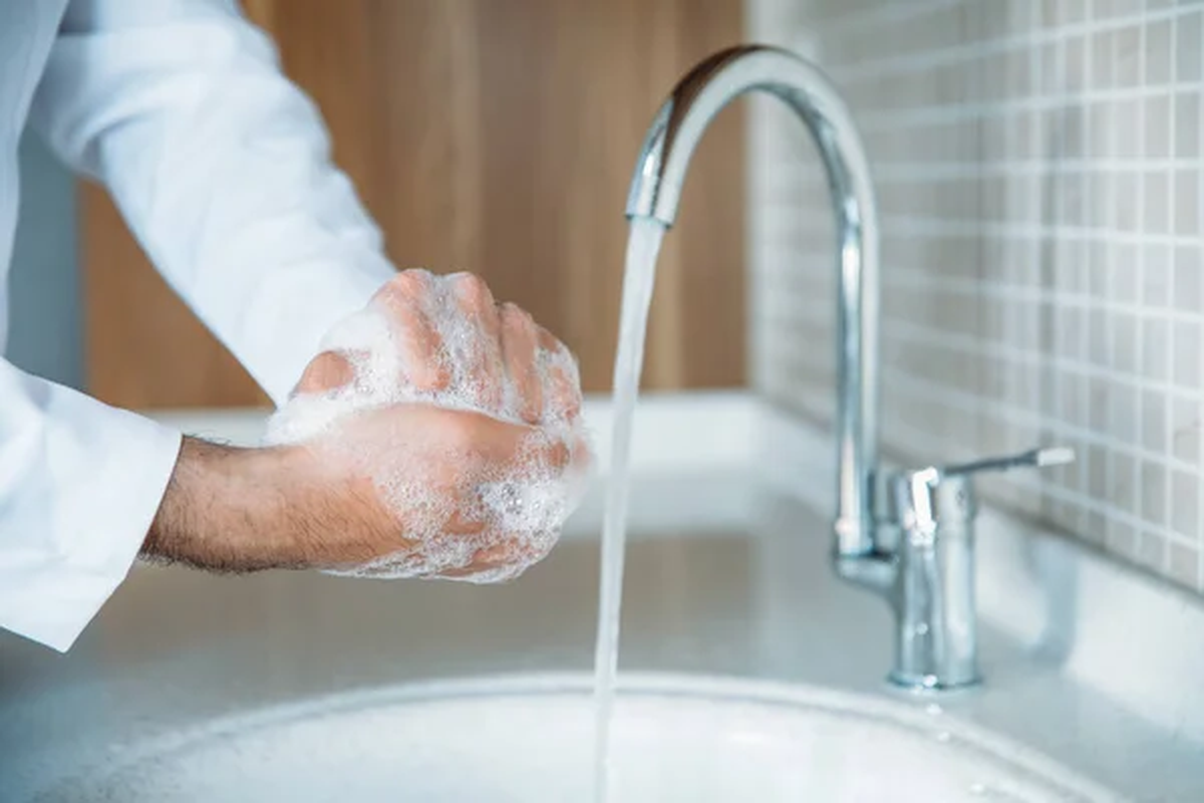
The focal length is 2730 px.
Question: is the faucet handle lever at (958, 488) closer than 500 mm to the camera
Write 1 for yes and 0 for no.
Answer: 0

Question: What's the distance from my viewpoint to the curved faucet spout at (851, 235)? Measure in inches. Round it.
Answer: 46 in.

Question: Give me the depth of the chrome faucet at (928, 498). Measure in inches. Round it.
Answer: 44 in.

